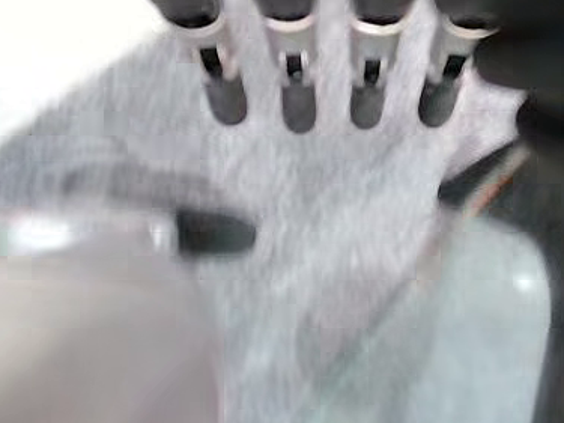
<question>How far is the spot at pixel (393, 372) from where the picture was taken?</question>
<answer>68.6 centimeters</answer>
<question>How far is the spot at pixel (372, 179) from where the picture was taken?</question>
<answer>68.6 centimeters</answer>
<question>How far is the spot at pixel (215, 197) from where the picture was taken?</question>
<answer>64.2 centimeters</answer>
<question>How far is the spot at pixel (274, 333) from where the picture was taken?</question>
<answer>65.5 centimeters</answer>
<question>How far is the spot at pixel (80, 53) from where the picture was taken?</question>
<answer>61.3 centimeters</answer>
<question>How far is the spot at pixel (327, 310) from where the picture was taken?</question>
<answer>67.0 centimeters</answer>
